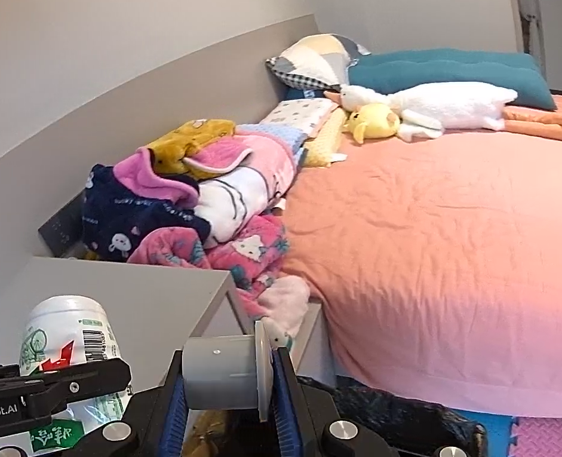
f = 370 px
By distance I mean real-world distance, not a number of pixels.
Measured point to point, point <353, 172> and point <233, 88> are 61cm apart.
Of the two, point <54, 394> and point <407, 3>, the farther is point <407, 3>.
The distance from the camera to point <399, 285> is 76cm.
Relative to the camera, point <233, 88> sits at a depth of 140cm.
